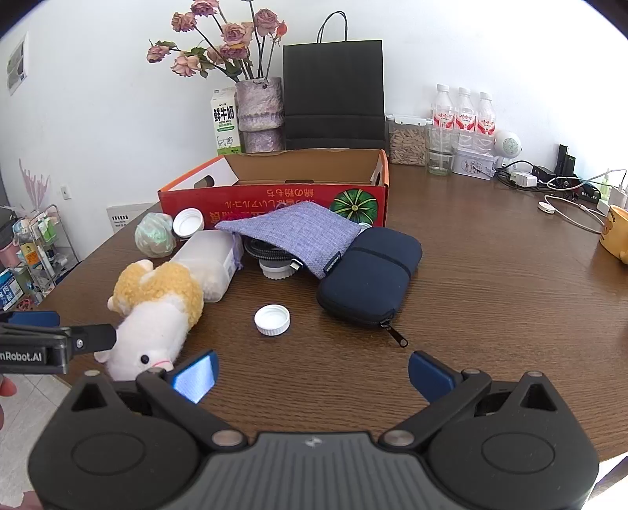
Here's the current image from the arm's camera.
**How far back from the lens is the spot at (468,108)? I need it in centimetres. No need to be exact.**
59

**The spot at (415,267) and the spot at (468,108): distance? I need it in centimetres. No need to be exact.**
62

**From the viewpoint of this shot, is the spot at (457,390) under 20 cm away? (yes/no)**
yes

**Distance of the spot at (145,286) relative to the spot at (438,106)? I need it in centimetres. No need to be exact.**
77

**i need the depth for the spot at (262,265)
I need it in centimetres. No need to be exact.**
30

